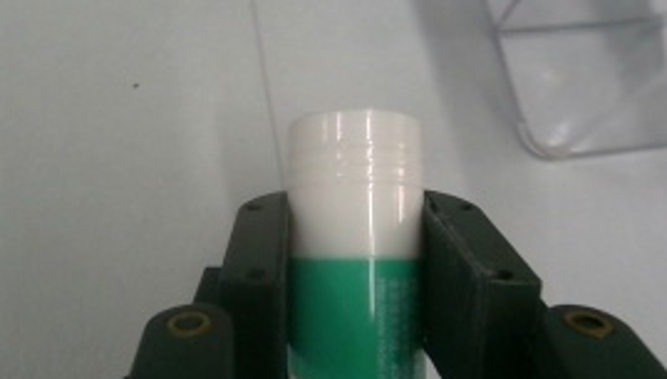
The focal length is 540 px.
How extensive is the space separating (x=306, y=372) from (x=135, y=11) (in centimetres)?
12.0

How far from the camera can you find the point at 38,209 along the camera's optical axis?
13.4 cm

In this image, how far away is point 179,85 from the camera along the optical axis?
150 millimetres

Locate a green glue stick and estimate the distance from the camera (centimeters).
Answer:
(353, 367), 8.5 centimeters

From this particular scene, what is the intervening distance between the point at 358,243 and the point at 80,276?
7.9 cm

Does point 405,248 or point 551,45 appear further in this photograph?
point 551,45

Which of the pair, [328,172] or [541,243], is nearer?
[328,172]

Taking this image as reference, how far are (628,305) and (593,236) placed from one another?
0.02m

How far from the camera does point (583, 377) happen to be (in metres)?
0.06

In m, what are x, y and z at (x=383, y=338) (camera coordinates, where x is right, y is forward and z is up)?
(0.008, 0.086, -0.024)

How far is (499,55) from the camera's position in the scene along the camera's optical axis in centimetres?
16.8

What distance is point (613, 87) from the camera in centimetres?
16.7

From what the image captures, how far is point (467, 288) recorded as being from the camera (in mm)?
77

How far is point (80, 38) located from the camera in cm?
15.1

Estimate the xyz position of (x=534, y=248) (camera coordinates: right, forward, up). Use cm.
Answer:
(5.4, 14.9, -1.6)

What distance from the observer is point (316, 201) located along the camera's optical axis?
0.309ft

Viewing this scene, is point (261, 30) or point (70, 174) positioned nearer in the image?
point (70, 174)

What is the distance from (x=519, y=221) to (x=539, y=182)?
1.4 centimetres
